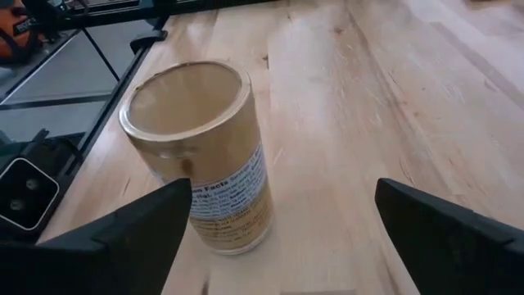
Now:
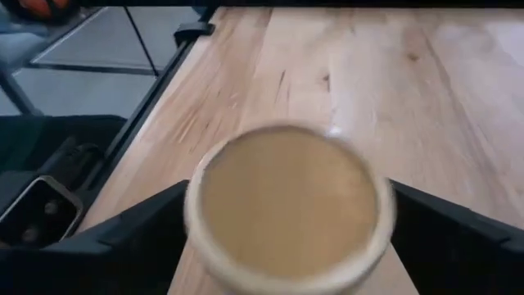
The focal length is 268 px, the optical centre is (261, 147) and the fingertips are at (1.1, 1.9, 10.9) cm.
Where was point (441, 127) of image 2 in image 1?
[360, 79]
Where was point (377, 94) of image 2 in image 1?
[308, 63]
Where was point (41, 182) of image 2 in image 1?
[21, 161]
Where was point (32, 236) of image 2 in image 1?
[19, 206]
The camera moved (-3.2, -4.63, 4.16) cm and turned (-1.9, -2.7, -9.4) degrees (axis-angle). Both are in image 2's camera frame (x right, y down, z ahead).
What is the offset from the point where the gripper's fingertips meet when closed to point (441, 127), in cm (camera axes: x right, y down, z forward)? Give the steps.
Same point in image 1: (360, 79)
Lens distortion: small
Corrected for the turn = (360, 79) rotated by (1.9, 2.7, 9.4) degrees = (386, 87)
Parallax in x = 386 - 441 = -55 px
Pixels from centre = 386 - 261 = 125 px
Depth = (focal length * move right - pixels from centre * move ahead) / parallax = (268 * (-3.2) - 125 * 4.16) / (-55) = (-857.6 - 520) / (-55) = -1377.6 / (-55) = 25.0 cm
Right of the camera ≈ 17.0 cm
Down from the camera ≈ -1.9 cm
From the fingertips = (right, down, depth) - fingertips = (17.0, -1.9, 25.0) - (1.1, 1.9, 10.9) = (15.9, -3.8, 14.1) cm
Would the fingertips close on that exact spot? no
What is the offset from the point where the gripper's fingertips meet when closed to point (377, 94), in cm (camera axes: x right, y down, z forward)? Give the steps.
Same point in image 1: (308, 63)
Lens distortion: small
Corrected for the turn = (308, 63) rotated by (1.9, 2.7, 9.4) degrees = (336, 62)
Parallax in x = 336 - 377 = -41 px
Pixels from centre = 336 - 261 = 75 px
Depth = (focal length * move right - pixels from centre * move ahead) / parallax = (268 * (-3.2) - 75 * 4.16) / (-41) = (-857.6 - 312) / (-41) = -1169.6 / (-41) = 28.5 cm
Right of the camera ≈ 12.5 cm
Down from the camera ≈ -5.7 cm
From the fingertips = (right, down, depth) - fingertips = (12.5, -5.7, 28.5) - (1.1, 1.9, 10.9) = (11.4, -7.6, 17.6) cm
Would the fingertips close on that exact spot? no
